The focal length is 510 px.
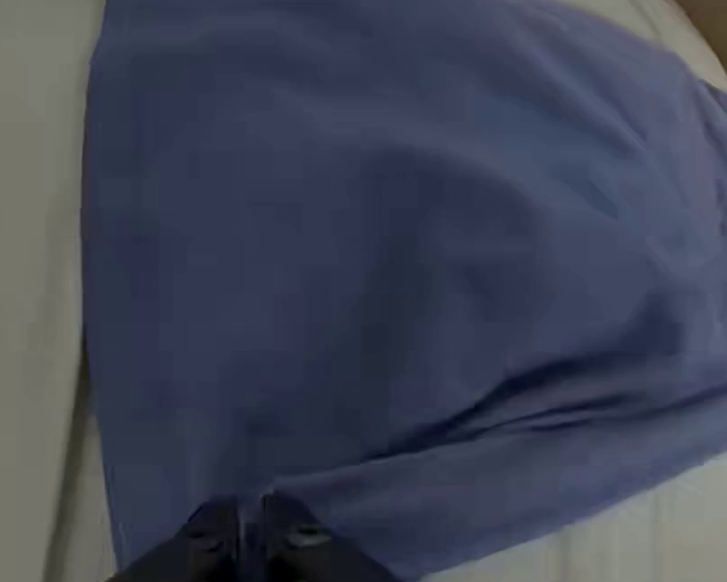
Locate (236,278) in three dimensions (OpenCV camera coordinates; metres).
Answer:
(-0.035, -0.004, 0.139)

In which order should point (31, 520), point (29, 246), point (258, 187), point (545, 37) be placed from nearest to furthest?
point (31, 520), point (29, 246), point (258, 187), point (545, 37)

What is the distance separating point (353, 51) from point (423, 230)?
0.303 ft

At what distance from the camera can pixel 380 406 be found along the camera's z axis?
14.4 cm

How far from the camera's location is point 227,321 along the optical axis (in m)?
0.133

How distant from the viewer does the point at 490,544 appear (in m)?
0.146

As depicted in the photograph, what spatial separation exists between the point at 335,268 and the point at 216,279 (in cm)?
3.7

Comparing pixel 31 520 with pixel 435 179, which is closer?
pixel 31 520

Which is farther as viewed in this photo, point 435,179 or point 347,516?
point 435,179

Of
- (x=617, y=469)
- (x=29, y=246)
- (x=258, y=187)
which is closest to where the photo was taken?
(x=29, y=246)

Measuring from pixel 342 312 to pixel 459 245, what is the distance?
5.5cm

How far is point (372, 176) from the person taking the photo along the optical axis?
17.4cm

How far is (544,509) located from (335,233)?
0.116m

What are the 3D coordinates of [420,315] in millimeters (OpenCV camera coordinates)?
(18, 8, 161)

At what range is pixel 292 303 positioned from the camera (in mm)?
143

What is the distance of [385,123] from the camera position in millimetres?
191

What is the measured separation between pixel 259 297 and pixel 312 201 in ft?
0.128

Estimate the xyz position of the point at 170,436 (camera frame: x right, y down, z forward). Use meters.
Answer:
(-0.046, 0.036, 0.115)

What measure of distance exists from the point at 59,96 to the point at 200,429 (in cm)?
12.1

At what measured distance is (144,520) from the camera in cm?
10.4

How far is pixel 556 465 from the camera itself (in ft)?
0.541

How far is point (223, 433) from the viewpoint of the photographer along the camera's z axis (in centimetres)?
12.1
